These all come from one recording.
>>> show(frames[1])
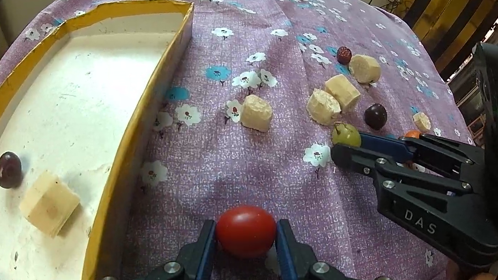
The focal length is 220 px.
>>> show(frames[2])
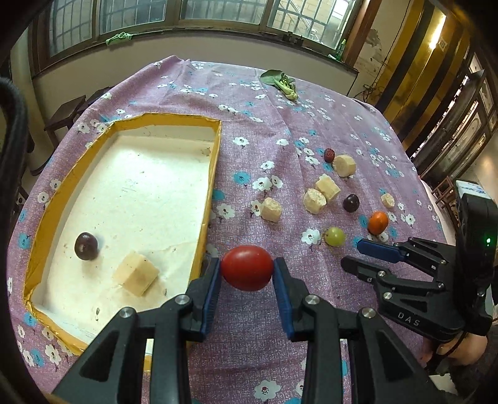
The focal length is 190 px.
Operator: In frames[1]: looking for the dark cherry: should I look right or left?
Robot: right
